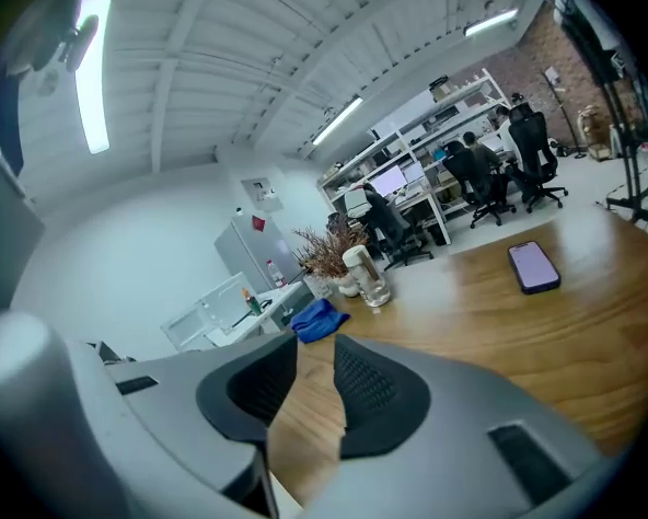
[request] Looking at this photo, would you say pixel (346, 111) is nearer to the camera than pixel (296, 182)?
1) Yes
2) No
[reply] 1
[request] i need the depth for pixel (172, 246)
1) 0.69 m
2) 1.43 m
[reply] 2
[request] How far is pixel (251, 133) located from pixel (261, 208)?
1) 6.18 m
2) 0.63 m
3) 2.89 m
4) 1.35 m
[reply] 4
[request] Let me check the distance from pixel (332, 157) to pixel (346, 111).
1) 0.91 m
2) 1.44 m
3) 0.36 m
4) 0.58 m
[reply] 2
[request] depth of pixel (332, 157)
1) 3.58 m
2) 2.08 m
[reply] 1
[request] Find the distance between pixel (296, 182) and pixel (172, 246).
1) 2.39 m
2) 1.51 m
3) 0.95 m
[reply] 1
[request] As seen in the photo, which lies farther from the camera: pixel (261, 208) or pixel (339, 325)?
1) pixel (261, 208)
2) pixel (339, 325)
[reply] 1
[request] what depth is pixel (251, 133) at
1) 10.21 m
2) 4.68 m
3) 2.14 m
[reply] 3
